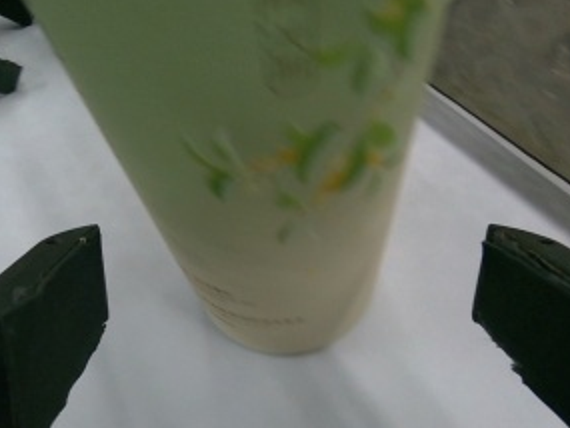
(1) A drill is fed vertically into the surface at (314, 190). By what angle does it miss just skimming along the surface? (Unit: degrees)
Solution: 2
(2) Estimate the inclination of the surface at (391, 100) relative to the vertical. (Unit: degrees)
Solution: 0
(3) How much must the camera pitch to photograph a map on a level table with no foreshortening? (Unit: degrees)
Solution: 34
